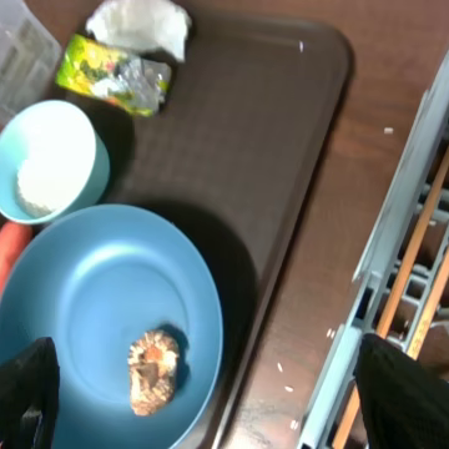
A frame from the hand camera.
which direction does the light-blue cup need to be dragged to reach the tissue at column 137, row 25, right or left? right
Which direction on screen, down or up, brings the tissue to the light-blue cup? down
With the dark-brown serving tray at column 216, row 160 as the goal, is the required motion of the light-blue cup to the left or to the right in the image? right
